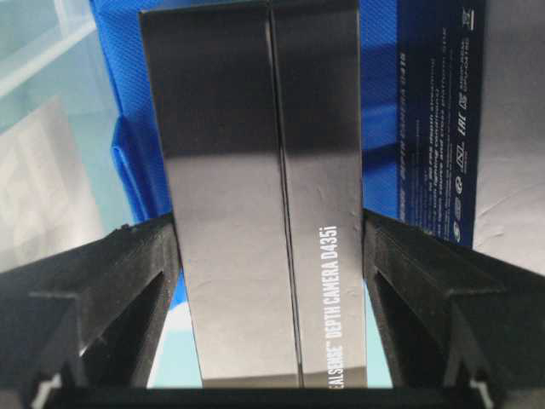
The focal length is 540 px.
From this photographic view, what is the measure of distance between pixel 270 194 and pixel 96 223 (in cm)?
6.2

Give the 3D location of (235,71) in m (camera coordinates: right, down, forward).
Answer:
(-0.007, -0.031, 0.129)

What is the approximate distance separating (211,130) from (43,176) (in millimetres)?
46

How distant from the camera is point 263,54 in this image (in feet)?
0.420

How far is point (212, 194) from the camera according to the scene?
0.470ft

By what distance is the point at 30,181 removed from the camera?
0.135 metres

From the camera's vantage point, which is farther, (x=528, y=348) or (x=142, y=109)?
(x=142, y=109)

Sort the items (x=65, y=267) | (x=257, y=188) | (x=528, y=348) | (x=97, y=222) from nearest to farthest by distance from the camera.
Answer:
1. (x=528, y=348)
2. (x=65, y=267)
3. (x=257, y=188)
4. (x=97, y=222)

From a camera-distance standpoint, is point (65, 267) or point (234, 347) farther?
point (234, 347)

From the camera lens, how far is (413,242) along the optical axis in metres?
0.126

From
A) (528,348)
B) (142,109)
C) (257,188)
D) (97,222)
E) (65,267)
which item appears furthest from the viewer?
(142,109)

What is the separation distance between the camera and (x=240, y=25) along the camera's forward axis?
12.5 cm

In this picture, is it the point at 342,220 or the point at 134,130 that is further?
the point at 134,130

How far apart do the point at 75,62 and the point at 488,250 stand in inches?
5.44

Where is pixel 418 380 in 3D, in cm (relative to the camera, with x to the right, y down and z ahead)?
(3.5, 4.1, 12.2)

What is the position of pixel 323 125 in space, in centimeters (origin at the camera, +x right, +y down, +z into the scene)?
(1.5, -1.9, 13.6)

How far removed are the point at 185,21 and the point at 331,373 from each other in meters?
0.111

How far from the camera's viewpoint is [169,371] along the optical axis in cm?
29.6

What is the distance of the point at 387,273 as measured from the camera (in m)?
0.138

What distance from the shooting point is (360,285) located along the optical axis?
0.156m

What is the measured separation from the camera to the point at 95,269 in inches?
4.36

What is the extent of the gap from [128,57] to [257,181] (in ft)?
0.252

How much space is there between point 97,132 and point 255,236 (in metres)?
0.067
